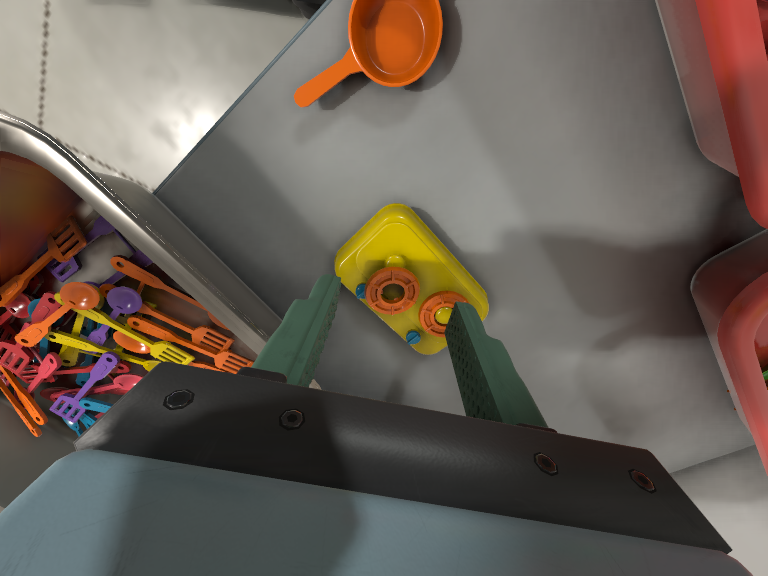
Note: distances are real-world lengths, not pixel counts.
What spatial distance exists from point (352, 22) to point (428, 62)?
0.117ft

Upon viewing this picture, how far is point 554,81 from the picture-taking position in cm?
14.1

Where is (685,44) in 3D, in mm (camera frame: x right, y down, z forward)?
(122, -98, 120)

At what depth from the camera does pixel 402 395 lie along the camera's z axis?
0.760ft

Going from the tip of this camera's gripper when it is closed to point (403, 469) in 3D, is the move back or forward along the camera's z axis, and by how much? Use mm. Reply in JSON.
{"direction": "back", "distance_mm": 101}

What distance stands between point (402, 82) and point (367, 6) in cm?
3.4

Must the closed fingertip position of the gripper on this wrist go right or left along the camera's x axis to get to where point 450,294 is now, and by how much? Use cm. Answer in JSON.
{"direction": "right", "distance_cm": 3.2}

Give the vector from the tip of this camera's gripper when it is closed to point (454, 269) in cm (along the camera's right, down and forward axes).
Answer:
(3.5, -2.0, 1.7)

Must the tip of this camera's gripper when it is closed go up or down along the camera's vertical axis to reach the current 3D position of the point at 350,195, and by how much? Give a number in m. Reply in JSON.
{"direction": "up", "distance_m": 0.061}

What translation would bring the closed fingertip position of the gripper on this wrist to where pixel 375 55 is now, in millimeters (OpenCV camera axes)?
(-9, -117, -14)

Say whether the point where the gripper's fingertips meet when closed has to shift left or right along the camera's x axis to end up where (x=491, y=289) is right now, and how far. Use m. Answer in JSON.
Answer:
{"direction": "right", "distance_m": 0.063}

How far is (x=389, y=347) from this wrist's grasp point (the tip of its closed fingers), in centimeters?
6.8

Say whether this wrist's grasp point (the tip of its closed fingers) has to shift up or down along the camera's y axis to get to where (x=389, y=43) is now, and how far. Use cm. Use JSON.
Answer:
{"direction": "up", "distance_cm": 12.1}

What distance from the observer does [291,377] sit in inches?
3.23

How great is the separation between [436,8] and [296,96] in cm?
6.9

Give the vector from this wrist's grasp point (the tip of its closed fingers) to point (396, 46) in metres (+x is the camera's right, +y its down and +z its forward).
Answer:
(0.000, -0.120, -0.016)

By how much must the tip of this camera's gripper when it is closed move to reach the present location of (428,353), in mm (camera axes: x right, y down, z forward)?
(24, 34, 42)

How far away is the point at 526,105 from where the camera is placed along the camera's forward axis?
0.15 m

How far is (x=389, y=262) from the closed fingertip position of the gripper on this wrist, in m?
0.03

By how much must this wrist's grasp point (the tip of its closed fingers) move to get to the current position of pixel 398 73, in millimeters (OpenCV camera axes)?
(1, -111, -12)
